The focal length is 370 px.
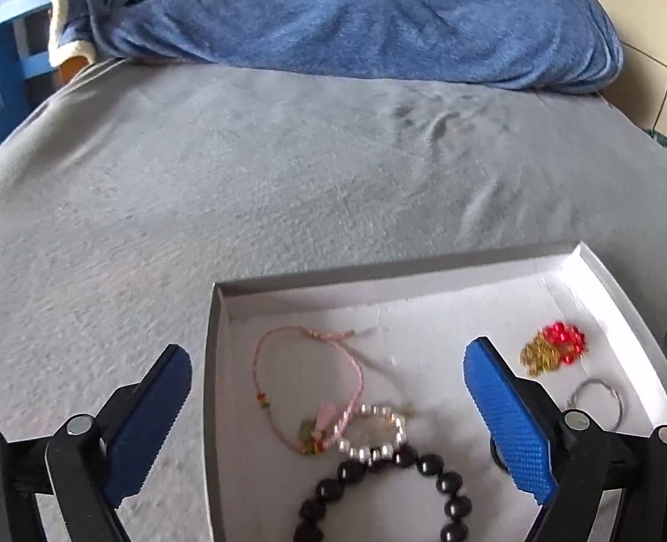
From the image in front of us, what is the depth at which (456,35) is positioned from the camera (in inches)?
25.73

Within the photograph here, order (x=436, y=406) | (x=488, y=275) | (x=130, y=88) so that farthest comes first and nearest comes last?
(x=130, y=88) > (x=488, y=275) > (x=436, y=406)

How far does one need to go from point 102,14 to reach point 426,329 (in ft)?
2.768

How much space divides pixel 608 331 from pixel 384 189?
9.79 inches

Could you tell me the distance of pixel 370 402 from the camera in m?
0.208

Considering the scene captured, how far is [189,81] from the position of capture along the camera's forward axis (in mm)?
574

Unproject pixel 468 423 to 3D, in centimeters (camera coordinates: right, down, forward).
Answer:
(8.0, 9.2, 19.8)

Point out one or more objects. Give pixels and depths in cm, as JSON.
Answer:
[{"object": "grey plush sheet", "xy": [220, 186], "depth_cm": 34.7}, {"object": "rumpled blue fleece blanket", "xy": [359, 12], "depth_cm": 61.9}]

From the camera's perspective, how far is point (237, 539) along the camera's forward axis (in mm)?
134

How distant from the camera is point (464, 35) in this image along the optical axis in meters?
0.655

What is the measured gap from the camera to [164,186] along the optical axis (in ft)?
1.126

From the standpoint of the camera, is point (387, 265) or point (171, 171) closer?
point (387, 265)

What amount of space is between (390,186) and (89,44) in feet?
2.275

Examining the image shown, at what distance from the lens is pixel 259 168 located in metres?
0.372

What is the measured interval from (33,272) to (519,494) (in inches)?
15.62

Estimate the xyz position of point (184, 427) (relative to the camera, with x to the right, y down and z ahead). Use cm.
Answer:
(-8.5, 9.1, 18.8)

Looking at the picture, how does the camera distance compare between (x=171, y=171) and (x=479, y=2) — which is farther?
(x=479, y=2)

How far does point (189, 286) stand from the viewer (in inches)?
10.27
